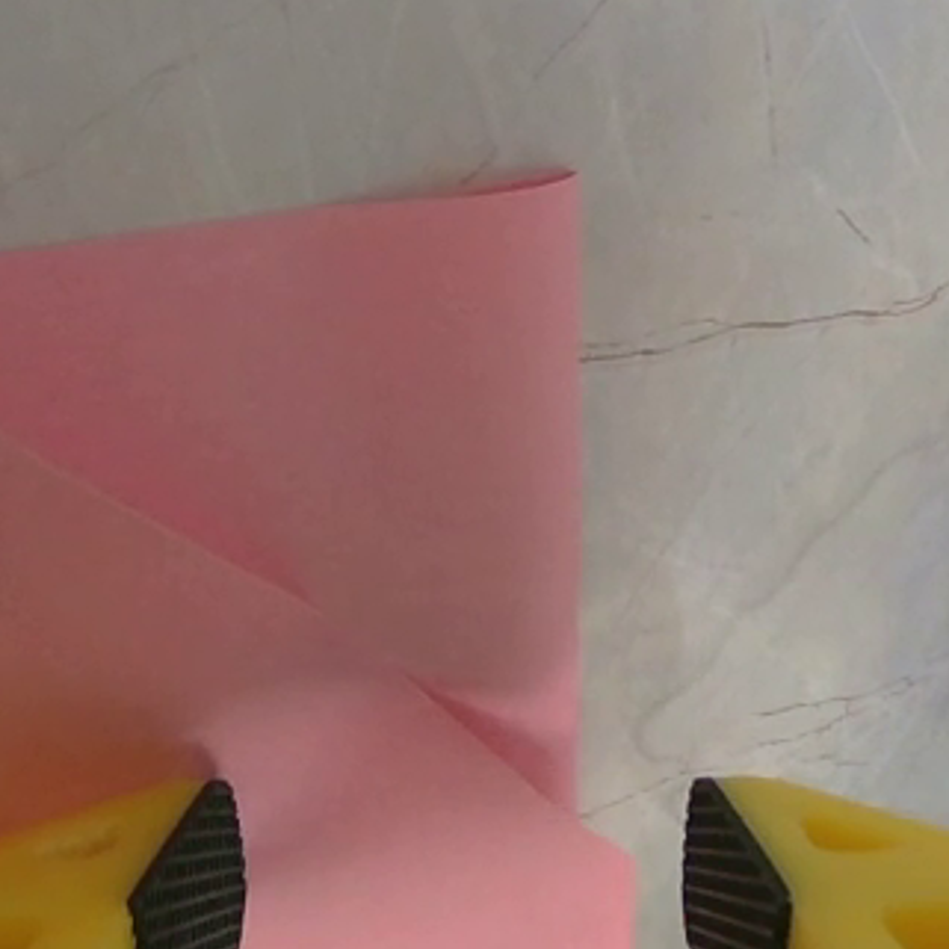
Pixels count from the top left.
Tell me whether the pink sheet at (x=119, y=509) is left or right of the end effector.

Left

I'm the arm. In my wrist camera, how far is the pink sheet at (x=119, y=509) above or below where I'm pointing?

Up 30 mm

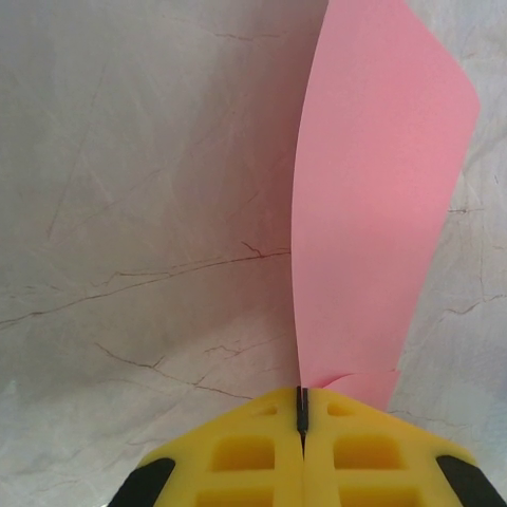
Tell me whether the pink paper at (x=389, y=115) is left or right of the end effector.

Right

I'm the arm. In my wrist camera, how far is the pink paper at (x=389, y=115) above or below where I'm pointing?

Up 55 mm

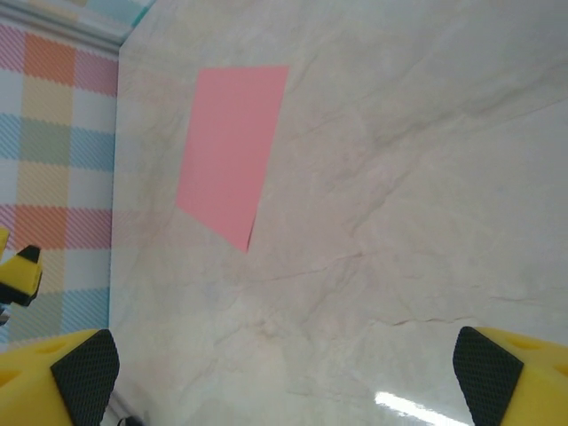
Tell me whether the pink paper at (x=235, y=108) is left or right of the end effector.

Left

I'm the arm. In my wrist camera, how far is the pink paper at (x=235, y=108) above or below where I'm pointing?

Up 6 mm

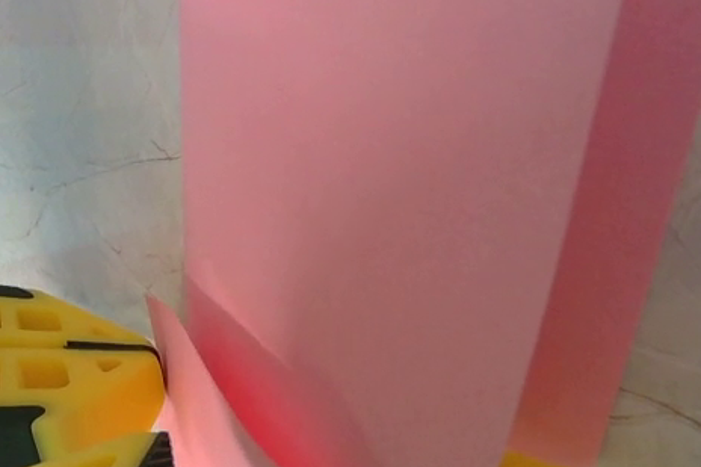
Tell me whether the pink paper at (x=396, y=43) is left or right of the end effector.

Right

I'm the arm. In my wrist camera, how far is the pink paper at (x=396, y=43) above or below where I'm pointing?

Up 59 mm

